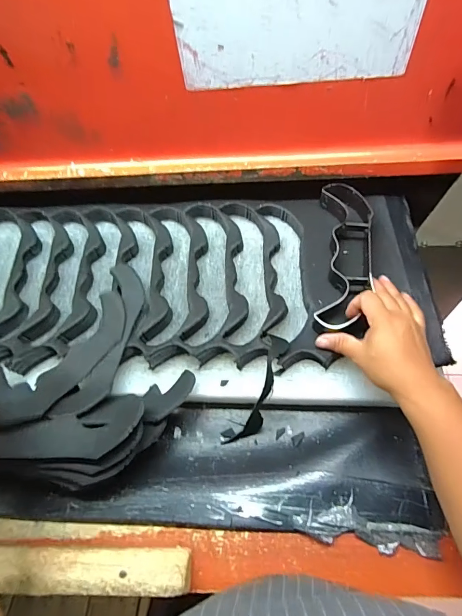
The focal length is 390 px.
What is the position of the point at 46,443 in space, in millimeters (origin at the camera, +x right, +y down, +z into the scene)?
(-196, 144, 408)

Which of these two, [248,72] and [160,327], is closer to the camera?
[248,72]

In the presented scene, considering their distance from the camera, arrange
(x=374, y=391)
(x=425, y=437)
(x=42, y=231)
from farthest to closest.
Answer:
(x=42, y=231) → (x=374, y=391) → (x=425, y=437)

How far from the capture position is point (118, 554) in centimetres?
40.0

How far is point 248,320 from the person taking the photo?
0.523 meters

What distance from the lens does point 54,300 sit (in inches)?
21.99

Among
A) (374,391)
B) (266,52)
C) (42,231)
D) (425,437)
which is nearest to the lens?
(425,437)

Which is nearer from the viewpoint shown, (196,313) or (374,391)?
(374,391)

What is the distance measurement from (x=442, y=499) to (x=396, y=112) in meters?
0.434

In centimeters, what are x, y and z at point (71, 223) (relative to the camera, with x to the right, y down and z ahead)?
(-25.4, -13.4, 61.1)

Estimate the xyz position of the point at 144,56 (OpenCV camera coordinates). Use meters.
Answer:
(-0.094, -0.275, 0.421)

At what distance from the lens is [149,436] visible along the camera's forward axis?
17.56 inches

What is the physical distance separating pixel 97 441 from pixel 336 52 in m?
0.488

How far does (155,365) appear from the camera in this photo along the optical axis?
489 millimetres

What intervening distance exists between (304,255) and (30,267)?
413 millimetres

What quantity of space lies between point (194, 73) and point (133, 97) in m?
0.081

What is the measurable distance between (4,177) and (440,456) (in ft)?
2.131

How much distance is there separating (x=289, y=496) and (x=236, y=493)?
5.9 centimetres

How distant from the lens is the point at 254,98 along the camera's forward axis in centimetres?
46.9

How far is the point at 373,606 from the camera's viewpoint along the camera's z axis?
0.803 feet

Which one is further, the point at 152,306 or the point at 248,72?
the point at 152,306

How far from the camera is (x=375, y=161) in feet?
1.682

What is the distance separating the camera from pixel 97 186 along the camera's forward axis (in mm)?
565
